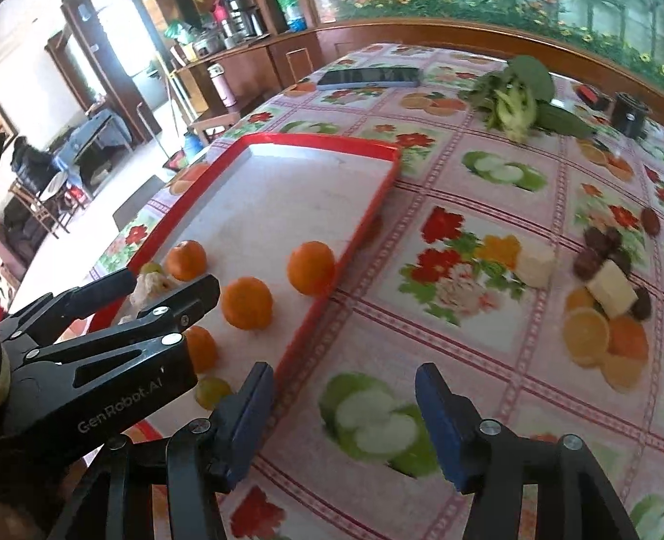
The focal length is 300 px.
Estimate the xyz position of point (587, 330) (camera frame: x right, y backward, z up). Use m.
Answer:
(0.174, -0.145, -0.038)

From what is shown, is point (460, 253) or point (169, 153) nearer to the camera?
point (460, 253)

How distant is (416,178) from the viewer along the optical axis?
25.7 cm

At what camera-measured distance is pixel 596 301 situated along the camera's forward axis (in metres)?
0.152

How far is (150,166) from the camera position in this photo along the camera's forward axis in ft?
7.672

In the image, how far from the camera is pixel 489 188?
231 millimetres

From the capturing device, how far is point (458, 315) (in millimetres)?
178

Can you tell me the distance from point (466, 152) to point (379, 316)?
0.198m

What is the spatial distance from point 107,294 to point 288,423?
0.142 m

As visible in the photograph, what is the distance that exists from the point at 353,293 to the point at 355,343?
3.7 centimetres

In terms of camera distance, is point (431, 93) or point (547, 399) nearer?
point (547, 399)

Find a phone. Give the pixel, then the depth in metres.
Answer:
[367,77], 0.406 metres

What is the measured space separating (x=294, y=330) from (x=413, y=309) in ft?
0.262

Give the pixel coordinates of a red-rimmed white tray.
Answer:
[382, 182]

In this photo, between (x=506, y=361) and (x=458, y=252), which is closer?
(x=506, y=361)

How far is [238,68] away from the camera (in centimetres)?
125.8

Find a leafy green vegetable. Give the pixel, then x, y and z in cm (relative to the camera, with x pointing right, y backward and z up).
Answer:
(513, 99), at (20.2, -25.2, 19.9)

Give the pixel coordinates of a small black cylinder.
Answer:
[629,114]

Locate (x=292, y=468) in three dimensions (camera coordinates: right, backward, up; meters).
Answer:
(-0.024, -0.146, -0.116)

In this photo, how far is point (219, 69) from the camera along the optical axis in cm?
112.0

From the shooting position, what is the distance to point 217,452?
6.6cm
